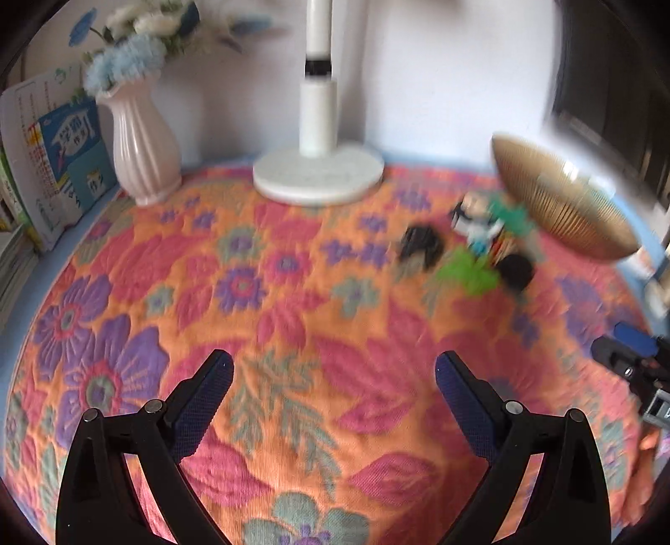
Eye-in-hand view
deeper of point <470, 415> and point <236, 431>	point <236, 431>
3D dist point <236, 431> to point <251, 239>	15.0 centimeters
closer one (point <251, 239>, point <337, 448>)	point <337, 448>
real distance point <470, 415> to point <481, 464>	6.3 centimeters
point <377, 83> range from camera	29.6 centimeters
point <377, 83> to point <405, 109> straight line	6.2 centimeters
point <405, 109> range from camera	32.7 centimeters
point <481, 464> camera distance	9.3 centimeters
